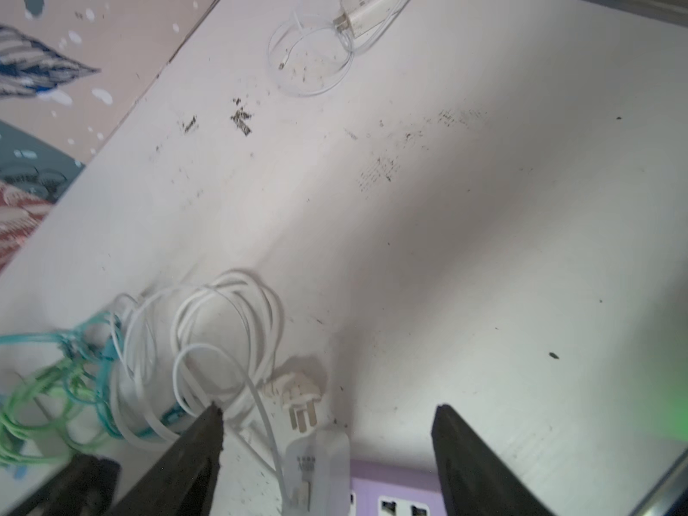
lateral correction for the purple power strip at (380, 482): Right
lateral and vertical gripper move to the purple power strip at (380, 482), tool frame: Right 38mm; down 139mm
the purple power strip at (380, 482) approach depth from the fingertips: 52mm
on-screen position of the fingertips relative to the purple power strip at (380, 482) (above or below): Above
